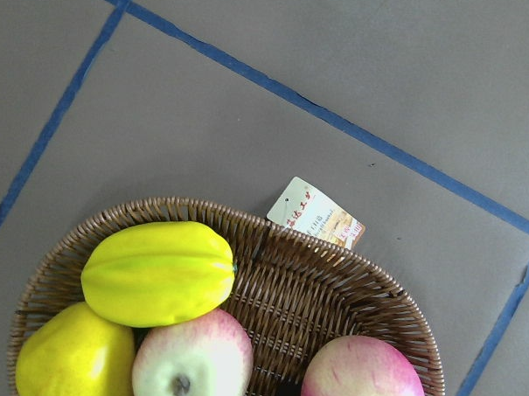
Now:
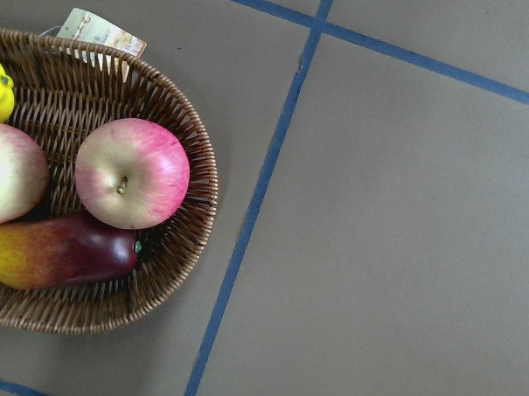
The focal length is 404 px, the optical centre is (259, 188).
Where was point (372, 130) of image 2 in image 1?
out of view
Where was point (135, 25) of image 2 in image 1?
[358, 207]
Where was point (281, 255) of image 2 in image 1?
out of view
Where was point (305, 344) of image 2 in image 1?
out of view
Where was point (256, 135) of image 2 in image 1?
[464, 344]
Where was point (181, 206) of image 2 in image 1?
out of view
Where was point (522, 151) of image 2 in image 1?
out of view
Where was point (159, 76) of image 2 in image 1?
[403, 293]
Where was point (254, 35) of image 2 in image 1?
[480, 238]
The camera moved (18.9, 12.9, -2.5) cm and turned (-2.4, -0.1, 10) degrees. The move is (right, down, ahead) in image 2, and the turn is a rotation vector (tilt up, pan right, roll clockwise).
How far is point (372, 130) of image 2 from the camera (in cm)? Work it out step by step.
Match in image 1: out of view, so can't triangulate
Estimated depth ≈ 35.9 cm
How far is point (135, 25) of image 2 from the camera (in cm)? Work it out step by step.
Match in image 1: (358, 207)
Lens distortion: small
With the camera's turn undone = (358, 207) rotated by (2.4, 0.1, -10) degrees = (359, 173)
Shift in x = 359 - 135 = 224 px
Pixels from centre = 359 - 259 = 100 px
Depth = (focal length * move right - pixels from centre * move ahead) / shift = (404 * 18.9 - 100 * (-2.5)) / 224 = (7635.6 - (-250)) / 224 = 7885.6 / 224 = 35.2 cm
